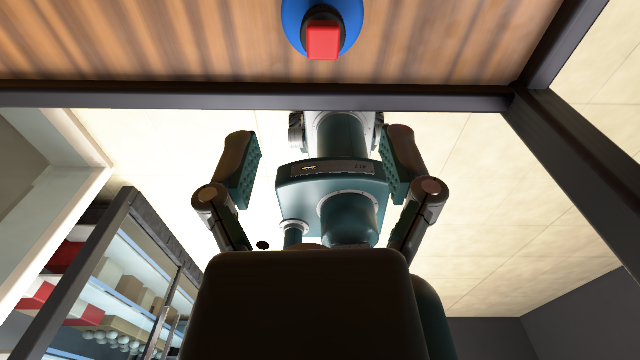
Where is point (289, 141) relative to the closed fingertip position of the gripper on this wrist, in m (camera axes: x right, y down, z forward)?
(-0.126, -0.145, 0.972)

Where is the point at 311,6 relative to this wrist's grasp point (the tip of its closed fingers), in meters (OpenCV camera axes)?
(-0.006, -0.110, 0.070)

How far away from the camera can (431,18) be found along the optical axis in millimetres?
341

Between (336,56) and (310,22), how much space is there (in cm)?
2.6

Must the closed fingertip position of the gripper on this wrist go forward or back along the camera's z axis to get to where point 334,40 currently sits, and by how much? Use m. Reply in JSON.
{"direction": "forward", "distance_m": 0.051}

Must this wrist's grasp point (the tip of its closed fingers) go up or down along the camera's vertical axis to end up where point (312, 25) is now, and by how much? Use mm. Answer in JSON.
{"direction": "up", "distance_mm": 83}

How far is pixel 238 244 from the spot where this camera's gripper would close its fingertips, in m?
0.057

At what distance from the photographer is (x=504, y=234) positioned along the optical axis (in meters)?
2.423

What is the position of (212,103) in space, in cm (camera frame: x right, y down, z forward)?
(-16.4, -11.7, 40.1)

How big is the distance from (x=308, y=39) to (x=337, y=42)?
0.019 m

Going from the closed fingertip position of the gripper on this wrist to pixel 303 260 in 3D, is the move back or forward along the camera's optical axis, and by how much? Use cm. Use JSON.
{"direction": "back", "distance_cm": 8.0}

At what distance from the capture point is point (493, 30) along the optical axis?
0.352 metres

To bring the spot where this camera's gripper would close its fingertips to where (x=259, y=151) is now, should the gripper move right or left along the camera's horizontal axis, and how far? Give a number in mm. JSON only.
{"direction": "left", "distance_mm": 28}

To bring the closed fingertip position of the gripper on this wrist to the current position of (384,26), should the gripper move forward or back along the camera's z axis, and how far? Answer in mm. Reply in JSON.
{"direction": "forward", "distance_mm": 229}

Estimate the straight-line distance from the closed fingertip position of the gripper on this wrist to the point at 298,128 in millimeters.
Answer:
1004

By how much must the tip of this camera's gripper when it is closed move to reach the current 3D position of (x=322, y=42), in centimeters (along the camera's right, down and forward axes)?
(0.2, -7.5, 5.2)

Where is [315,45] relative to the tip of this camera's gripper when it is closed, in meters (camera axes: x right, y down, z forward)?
(-0.002, -0.074, 0.053)

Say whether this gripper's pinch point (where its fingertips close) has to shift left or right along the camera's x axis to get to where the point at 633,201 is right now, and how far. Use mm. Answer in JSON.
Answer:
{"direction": "right", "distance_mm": 297}

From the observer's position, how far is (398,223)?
0.270 feet

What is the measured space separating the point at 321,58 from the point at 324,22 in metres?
0.021
